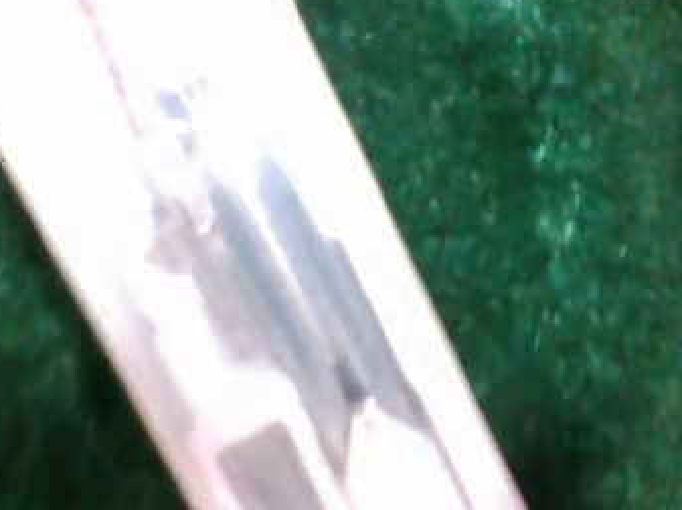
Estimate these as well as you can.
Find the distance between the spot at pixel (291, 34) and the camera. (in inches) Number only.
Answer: 5.4
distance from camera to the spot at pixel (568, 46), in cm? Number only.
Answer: 15.2
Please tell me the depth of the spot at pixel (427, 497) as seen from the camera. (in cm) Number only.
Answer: 15.2
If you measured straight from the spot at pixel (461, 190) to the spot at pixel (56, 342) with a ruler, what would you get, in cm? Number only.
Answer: 5.5
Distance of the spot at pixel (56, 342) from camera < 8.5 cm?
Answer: no
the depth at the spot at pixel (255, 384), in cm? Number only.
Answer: 14.5
